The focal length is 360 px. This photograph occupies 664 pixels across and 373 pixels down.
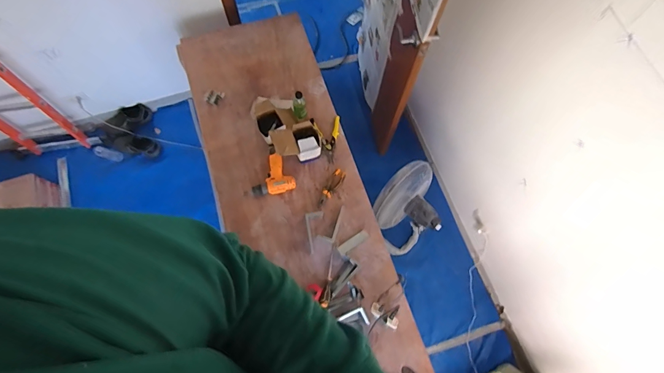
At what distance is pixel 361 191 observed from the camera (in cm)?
152.5

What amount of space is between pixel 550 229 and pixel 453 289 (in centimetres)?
68.3

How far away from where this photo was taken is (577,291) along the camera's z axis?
1515 mm

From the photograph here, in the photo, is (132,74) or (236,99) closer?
(236,99)

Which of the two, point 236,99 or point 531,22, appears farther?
point 236,99

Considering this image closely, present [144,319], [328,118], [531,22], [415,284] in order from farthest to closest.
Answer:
[415,284] > [328,118] > [531,22] > [144,319]

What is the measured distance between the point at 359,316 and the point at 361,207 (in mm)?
430

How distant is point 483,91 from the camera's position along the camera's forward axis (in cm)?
161.1

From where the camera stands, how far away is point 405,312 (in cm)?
140.4

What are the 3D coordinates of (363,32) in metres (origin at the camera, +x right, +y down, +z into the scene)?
(0.196, -0.957, 2.249)

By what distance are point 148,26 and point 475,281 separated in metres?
2.21

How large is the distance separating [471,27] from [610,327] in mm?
1314

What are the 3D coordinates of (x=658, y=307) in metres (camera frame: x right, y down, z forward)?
(1.085, 0.402, 1.204)

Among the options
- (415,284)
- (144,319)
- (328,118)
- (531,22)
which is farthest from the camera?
(415,284)

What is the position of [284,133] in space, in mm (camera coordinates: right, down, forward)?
(-192, -215, 1468)

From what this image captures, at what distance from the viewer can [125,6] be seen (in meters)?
1.73

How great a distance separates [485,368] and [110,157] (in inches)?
97.34

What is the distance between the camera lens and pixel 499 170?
1.68m

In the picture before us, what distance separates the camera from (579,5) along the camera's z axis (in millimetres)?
1027

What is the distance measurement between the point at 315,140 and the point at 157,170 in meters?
1.34

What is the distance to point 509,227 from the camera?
5.733 ft

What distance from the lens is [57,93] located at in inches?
76.41

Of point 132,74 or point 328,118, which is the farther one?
point 132,74
